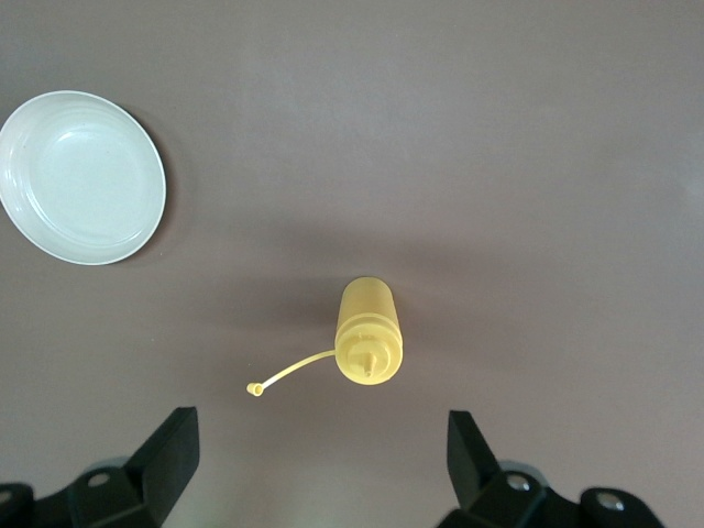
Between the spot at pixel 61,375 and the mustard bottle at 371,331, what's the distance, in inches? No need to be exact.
18
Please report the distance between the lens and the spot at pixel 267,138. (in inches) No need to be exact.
20
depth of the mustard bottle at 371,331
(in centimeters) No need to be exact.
38
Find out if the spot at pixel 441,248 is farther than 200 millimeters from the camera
yes
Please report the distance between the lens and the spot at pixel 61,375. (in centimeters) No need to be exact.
58
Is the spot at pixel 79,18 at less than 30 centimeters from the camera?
no
